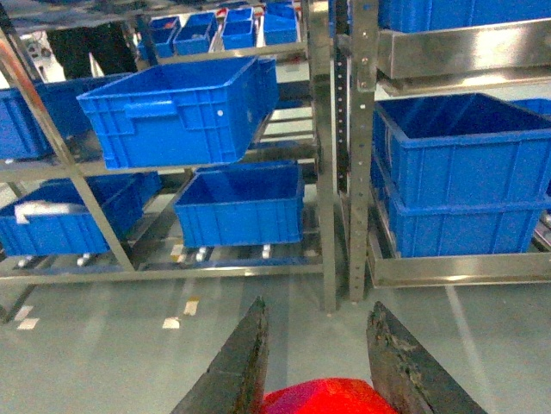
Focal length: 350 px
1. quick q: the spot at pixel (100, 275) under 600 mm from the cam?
No.
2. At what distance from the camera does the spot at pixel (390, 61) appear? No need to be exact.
It's about 24 in away.
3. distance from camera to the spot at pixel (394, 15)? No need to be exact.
I'd estimate 26 in.
